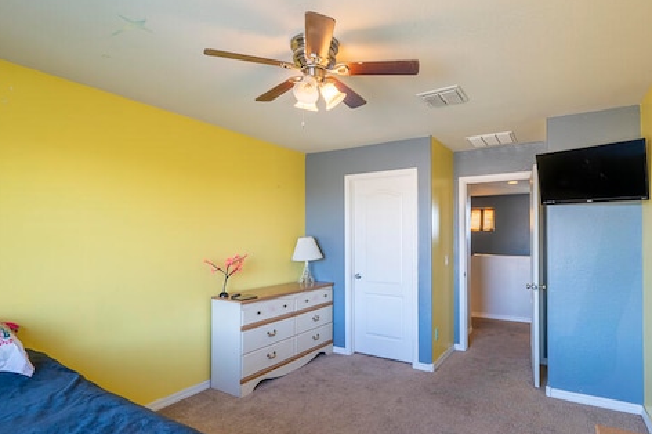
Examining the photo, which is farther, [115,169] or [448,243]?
[448,243]

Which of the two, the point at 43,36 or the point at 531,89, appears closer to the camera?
the point at 43,36

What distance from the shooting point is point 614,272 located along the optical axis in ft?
8.89

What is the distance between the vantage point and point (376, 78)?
2.39m

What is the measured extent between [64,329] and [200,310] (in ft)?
3.43

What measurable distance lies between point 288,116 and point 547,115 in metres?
2.25

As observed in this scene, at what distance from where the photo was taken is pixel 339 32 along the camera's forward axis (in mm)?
1851

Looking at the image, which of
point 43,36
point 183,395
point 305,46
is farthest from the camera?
point 183,395

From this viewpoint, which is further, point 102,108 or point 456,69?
point 102,108

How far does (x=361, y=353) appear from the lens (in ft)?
13.5

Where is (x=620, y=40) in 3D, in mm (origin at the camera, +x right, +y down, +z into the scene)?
(1589, -941, 1855)

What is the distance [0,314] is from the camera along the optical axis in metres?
2.19

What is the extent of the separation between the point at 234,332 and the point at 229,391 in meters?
0.55

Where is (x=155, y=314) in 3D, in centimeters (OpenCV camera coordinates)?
(-139, 81, 296)

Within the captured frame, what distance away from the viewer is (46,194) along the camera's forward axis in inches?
95.6

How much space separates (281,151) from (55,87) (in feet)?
7.12

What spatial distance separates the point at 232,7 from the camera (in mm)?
1706

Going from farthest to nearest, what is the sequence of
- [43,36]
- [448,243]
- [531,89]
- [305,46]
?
[448,243] → [531,89] → [43,36] → [305,46]

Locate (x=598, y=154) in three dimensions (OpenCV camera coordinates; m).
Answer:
(2.04, -0.46, 2.54)

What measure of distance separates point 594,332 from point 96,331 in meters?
3.90

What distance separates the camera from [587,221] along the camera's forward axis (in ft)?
9.29

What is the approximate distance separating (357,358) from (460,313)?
1440 mm

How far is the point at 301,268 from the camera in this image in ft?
14.6
